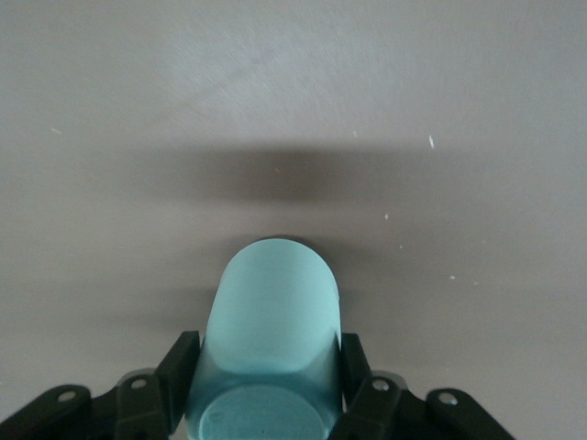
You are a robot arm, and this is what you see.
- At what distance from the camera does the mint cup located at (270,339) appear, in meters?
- Roughly 0.126 meters.
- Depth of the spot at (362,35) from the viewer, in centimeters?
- Roughly 17.2 centimeters.
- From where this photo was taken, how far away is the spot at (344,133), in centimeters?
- Roughly 18.5 centimeters.
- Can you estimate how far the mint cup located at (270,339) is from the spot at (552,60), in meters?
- Roughly 0.189 meters.
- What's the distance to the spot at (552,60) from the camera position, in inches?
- Roughly 6.9 inches.
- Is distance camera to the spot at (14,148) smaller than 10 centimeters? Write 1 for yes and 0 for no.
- 0
